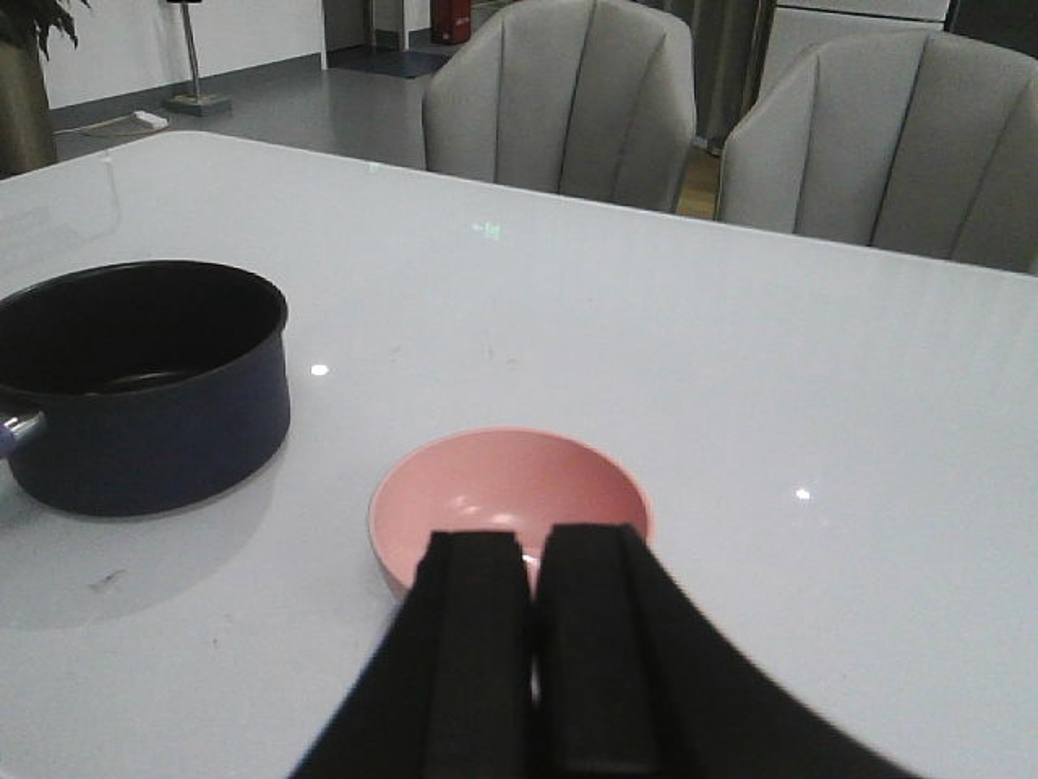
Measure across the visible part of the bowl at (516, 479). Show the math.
Actual span ≈ 13.3 cm
Edges: (369, 517), (644, 496)
Apparent span = √((644 - 369)² + (517 - 496)²) = 276 px
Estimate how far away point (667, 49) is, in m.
1.284
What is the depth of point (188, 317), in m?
0.559
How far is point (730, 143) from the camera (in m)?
1.190
